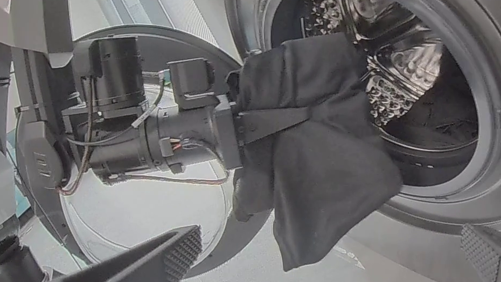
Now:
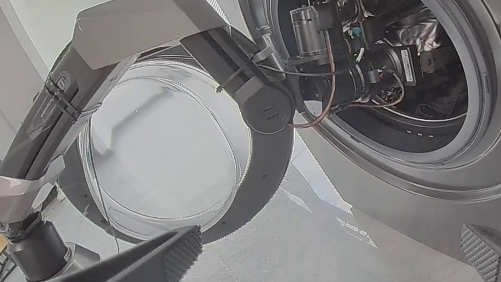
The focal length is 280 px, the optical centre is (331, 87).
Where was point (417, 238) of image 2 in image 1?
[414, 267]
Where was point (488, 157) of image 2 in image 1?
[495, 191]
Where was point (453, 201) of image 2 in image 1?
[455, 234]
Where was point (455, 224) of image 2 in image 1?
[456, 256]
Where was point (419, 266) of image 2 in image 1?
out of view
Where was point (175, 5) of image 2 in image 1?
moved
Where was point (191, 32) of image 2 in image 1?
moved
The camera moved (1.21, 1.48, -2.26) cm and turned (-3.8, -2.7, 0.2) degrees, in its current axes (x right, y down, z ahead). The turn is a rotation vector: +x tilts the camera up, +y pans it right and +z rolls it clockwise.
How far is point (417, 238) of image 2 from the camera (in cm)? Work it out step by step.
In image 1: (414, 267)
Lens distortion: too large to triangulate
Depth by eye ~ 54.3 cm
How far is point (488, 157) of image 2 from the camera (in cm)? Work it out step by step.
In image 1: (495, 191)
Lens distortion: too large to triangulate
Depth by eye ~ 27.5 cm
